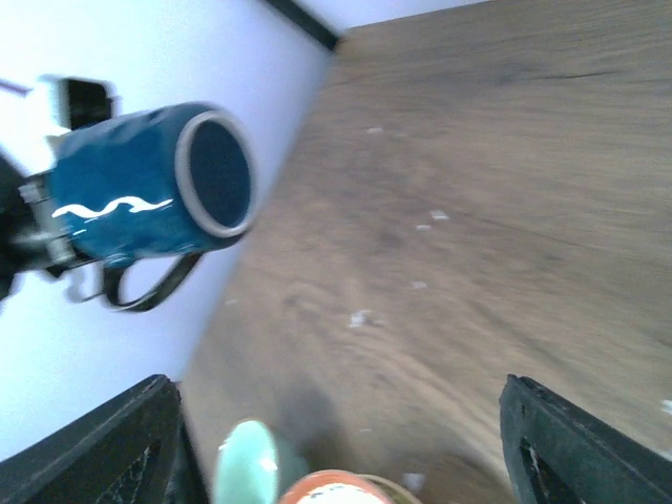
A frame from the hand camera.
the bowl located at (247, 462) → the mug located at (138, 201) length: 35.0 centimetres
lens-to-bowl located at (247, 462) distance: 44.5 centimetres
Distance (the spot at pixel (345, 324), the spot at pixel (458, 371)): 15.2 centimetres
